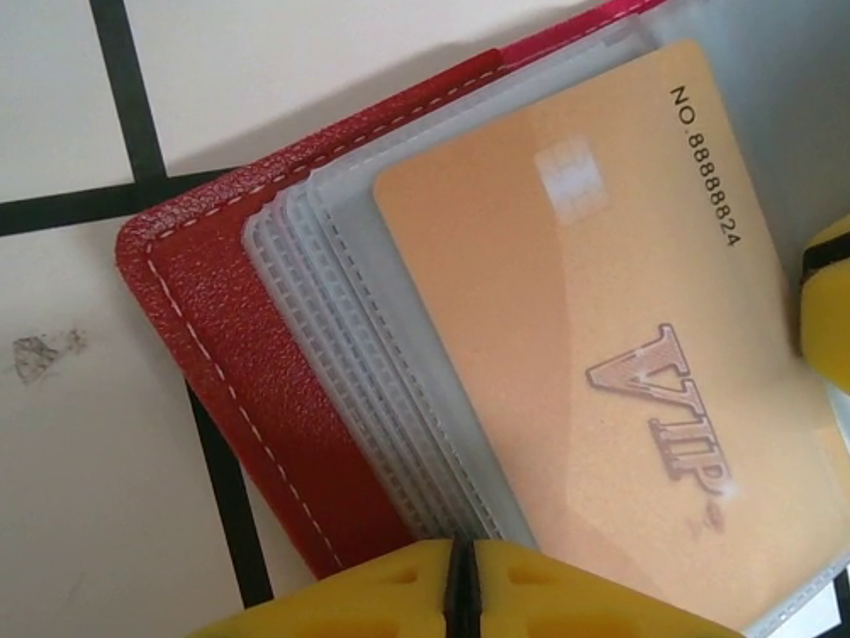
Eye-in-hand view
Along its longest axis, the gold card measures 8.4 cm.
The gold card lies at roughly 9.1 cm from the camera.
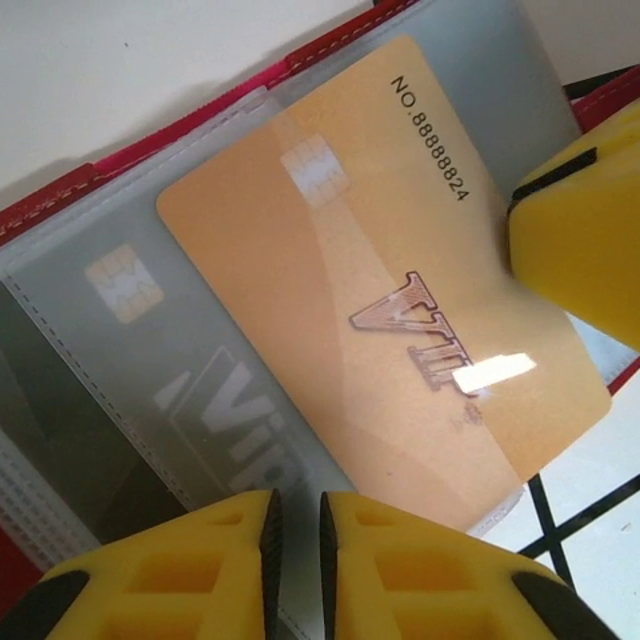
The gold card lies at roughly 9.4 cm from the camera.
